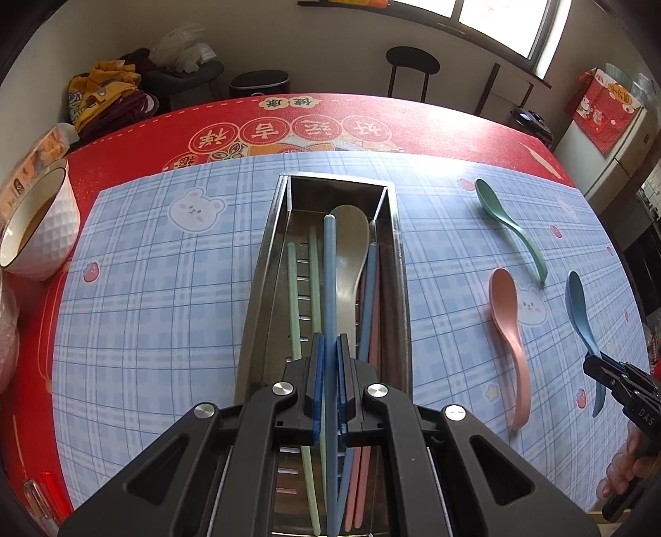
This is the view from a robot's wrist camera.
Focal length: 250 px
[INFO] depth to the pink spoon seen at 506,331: 17.7 centimetres
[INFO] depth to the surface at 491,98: 97.6 centimetres
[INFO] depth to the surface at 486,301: 20.4 centimetres
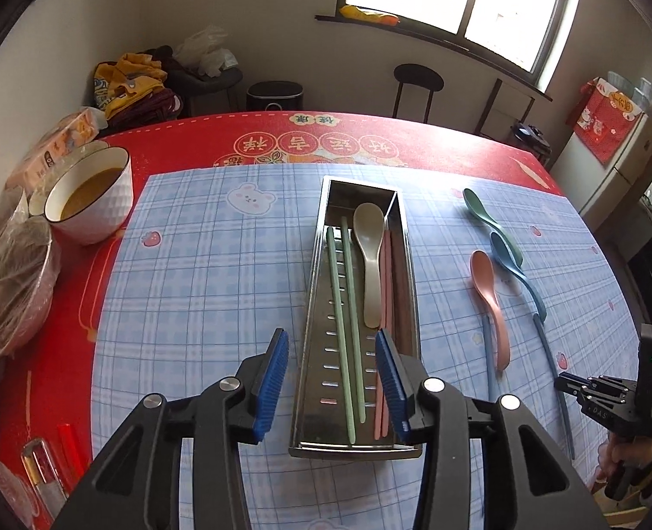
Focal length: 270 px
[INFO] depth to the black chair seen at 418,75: 95.1 centimetres
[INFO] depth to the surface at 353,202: 32.6 centimetres
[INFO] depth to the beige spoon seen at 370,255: 27.6 centimetres
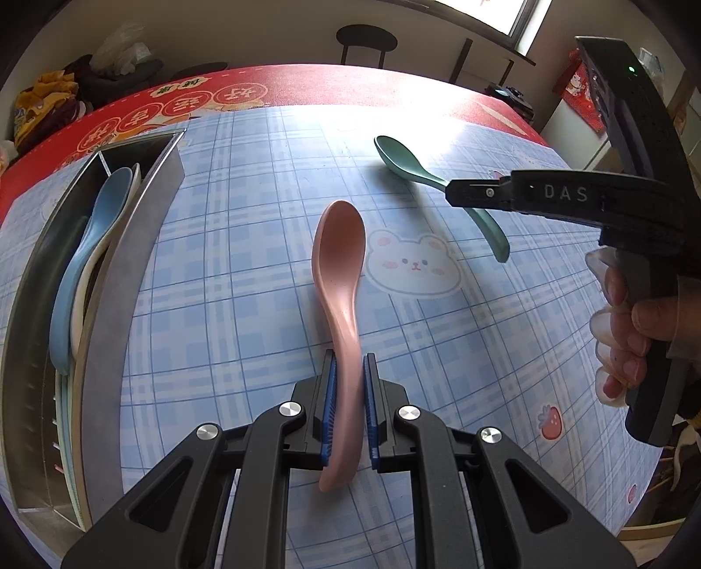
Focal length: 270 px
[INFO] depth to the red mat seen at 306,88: 28.2 centimetres
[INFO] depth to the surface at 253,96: 25.5 centimetres
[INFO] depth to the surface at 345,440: 9.7 centimetres
